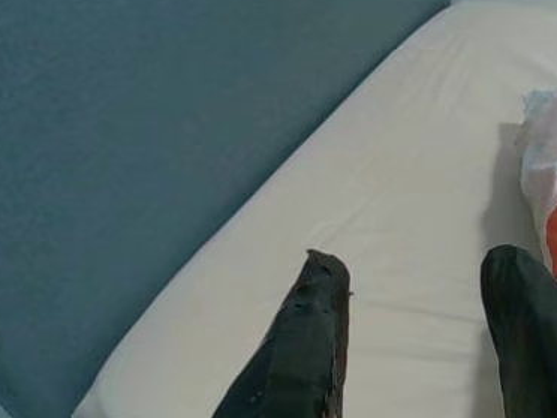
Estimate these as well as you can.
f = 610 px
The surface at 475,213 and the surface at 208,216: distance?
about 28.6 cm

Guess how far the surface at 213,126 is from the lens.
about 63.2 cm

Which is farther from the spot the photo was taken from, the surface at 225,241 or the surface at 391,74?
the surface at 391,74

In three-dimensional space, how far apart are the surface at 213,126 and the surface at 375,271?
about 22.0 cm

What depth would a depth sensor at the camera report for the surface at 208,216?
about 67.1 cm

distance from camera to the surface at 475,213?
about 62.9 cm

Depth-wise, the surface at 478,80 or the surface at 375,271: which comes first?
the surface at 375,271

